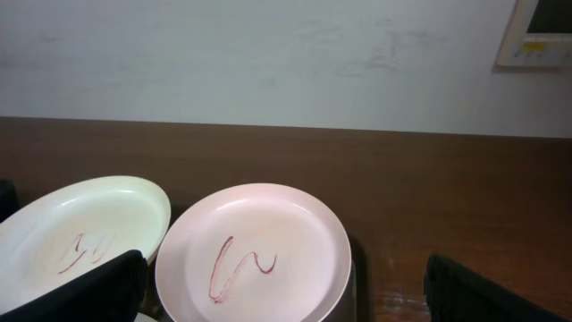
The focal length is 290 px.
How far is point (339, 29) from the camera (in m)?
0.48
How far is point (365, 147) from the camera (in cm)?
51.8
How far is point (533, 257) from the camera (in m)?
0.30
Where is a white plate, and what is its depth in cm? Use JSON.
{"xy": [255, 256], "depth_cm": 29.2}
